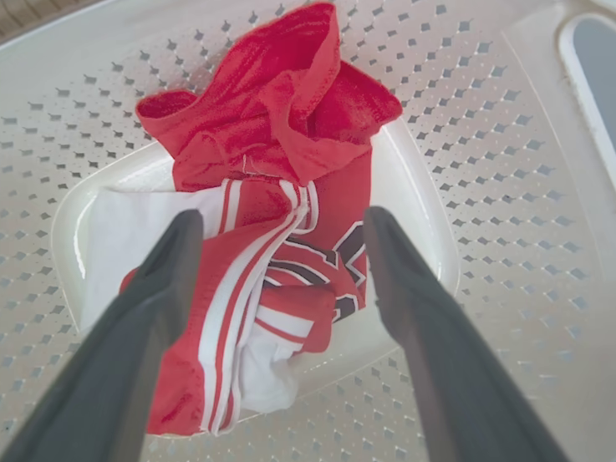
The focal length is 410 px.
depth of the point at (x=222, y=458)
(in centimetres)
Approximately 23.6 centimetres
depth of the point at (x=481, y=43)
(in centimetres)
Approximately 19.8 centimetres
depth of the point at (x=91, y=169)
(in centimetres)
Approximately 24.3 centimetres
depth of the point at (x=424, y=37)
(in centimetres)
Approximately 21.2 centimetres
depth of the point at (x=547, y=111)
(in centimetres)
Approximately 19.3 centimetres
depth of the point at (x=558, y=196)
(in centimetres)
Approximately 20.8 centimetres
